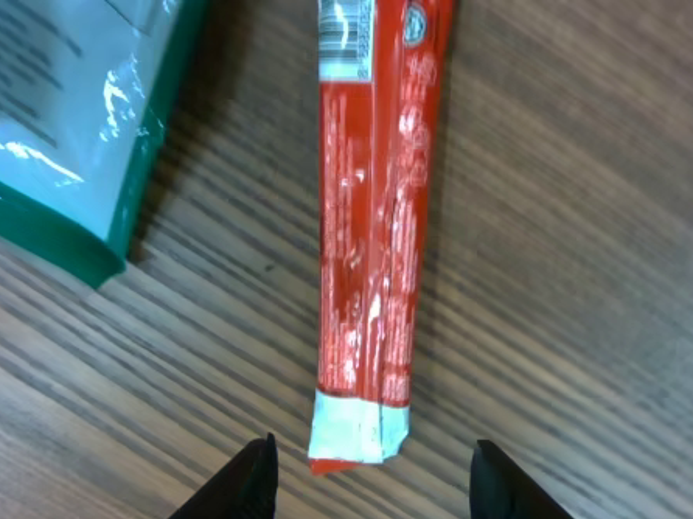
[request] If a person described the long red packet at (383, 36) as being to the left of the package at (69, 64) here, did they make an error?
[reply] yes
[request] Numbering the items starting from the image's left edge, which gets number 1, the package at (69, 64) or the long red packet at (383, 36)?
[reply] the package
